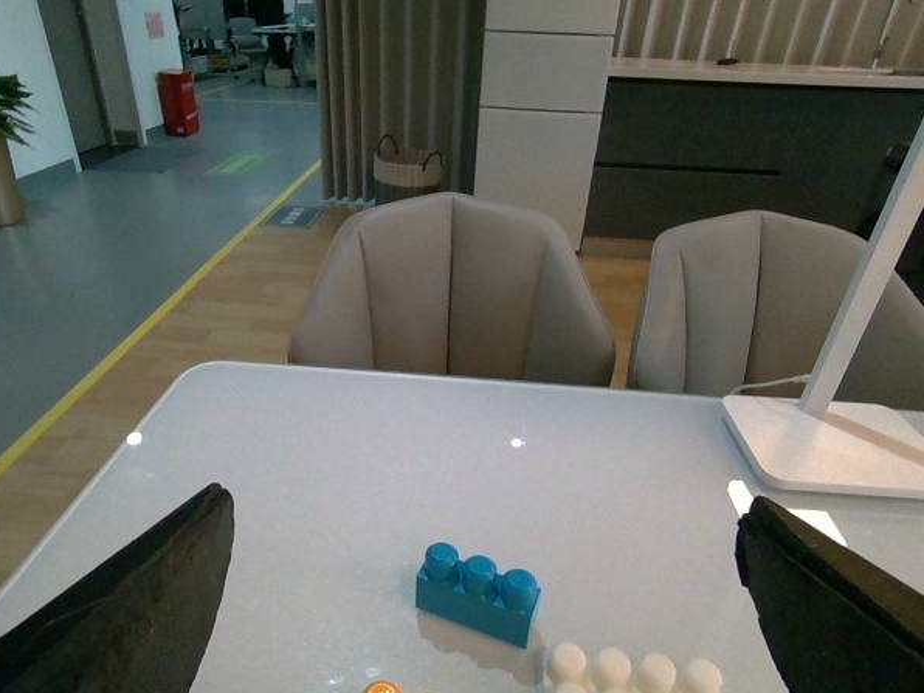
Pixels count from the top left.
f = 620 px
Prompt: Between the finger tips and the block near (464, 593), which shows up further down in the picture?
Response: the block near (464, 593)

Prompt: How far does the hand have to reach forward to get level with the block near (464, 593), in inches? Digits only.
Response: 9.9

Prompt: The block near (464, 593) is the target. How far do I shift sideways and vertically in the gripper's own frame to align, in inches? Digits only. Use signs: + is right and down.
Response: [0.8, 12.2]

